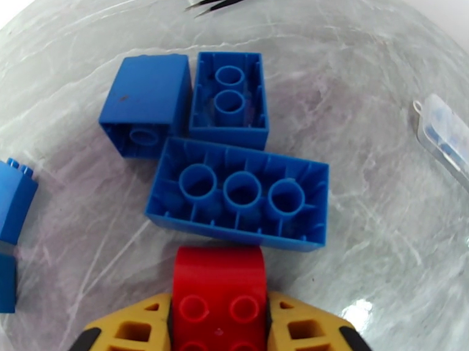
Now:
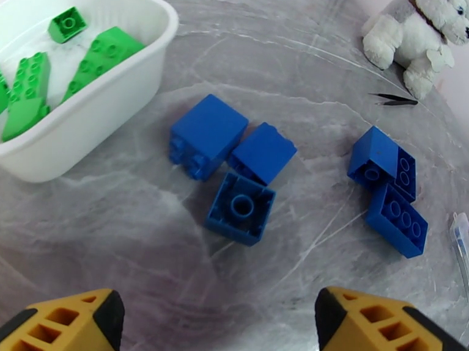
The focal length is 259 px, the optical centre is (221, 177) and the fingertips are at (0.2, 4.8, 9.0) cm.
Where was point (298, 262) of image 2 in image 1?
[69, 322]
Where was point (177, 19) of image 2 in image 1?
out of view
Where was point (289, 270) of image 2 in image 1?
[63, 333]
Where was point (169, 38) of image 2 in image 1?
out of view
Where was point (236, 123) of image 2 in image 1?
out of view
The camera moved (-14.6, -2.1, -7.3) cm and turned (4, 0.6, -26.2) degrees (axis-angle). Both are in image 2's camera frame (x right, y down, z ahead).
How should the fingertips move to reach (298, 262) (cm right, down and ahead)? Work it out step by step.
In image 1: (69, 322)
Lens distortion: too large to triangulate
Depth ≈ 15.7 cm
Right of the camera ≈ 5.1 cm
Down from the camera ≈ 5.6 cm
Offset = (right, down, depth) - fingertips = (5.1, 5.6, 15.7) - (0.2, 4.8, 9.0) = (4.9, 0.8, 6.7) cm
Between the fingers? no
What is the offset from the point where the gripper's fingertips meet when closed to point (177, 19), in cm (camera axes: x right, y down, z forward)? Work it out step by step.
In image 1: out of view, so can't triangulate
Depth ≈ 14.0 cm
Right of the camera ≈ -2.8 cm
Down from the camera ≈ -10.2 cm
Offset = (right, down, depth) - fingertips = (-2.8, -10.2, 14.0) - (0.2, 4.8, 9.0) = (-3.0, -15.0, 5.0) cm
Between the fingers? no
